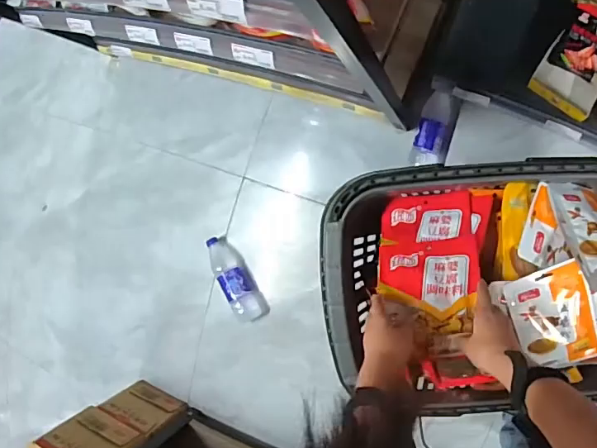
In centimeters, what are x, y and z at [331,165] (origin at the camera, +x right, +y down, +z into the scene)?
(7.7, -14.2, 124.5)

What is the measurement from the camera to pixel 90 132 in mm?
1440

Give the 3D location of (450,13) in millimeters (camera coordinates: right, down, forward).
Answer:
(305, -476, 1030)

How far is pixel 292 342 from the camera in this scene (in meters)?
1.220

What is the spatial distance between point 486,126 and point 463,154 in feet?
0.370

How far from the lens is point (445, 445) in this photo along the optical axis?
1.231 metres

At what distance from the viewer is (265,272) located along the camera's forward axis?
1261 mm

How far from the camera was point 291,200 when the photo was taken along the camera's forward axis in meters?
1.252

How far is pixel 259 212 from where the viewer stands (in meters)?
1.278

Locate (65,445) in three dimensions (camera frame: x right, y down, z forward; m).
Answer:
(-0.549, 0.446, 0.969)

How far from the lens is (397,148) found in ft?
4.134

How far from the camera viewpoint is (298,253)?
49.13 inches

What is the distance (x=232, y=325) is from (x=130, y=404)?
1.175 feet

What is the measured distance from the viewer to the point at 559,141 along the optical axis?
3.216 ft
